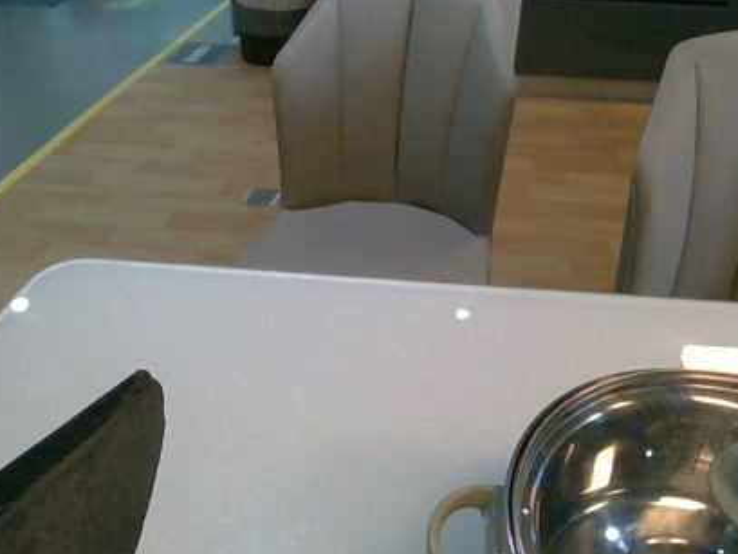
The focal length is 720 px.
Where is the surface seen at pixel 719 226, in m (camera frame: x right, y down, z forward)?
(0.573, -0.083, 1.156)

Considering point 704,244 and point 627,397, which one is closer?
point 627,397

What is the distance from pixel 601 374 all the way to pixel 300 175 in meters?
0.968

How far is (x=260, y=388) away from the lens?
0.636 metres

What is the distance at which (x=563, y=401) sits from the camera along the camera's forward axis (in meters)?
0.408

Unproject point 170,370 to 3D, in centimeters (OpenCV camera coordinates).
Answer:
(-17.8, 8.4, 65.6)

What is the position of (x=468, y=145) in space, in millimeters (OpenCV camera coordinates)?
(196, -259, 1406)

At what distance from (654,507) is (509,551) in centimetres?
14.3

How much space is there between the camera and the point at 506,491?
36.3 centimetres

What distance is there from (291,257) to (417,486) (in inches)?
34.50

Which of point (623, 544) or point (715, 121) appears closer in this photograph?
point (623, 544)

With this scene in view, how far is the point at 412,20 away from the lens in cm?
142.4

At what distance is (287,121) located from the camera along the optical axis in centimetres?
143.5

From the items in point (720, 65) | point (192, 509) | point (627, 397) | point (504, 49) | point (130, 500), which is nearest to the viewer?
point (130, 500)

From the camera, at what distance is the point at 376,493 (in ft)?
1.763

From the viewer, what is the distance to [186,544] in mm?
494

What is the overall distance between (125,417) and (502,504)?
303 millimetres

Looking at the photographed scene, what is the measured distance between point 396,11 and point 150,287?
0.901 meters

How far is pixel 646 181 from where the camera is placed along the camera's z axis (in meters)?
1.067

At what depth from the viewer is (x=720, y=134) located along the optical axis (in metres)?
1.098

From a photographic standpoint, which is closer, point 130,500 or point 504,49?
point 130,500

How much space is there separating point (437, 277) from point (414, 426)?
74.5cm

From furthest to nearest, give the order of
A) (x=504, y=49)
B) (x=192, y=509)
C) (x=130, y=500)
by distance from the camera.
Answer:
(x=504, y=49), (x=192, y=509), (x=130, y=500)
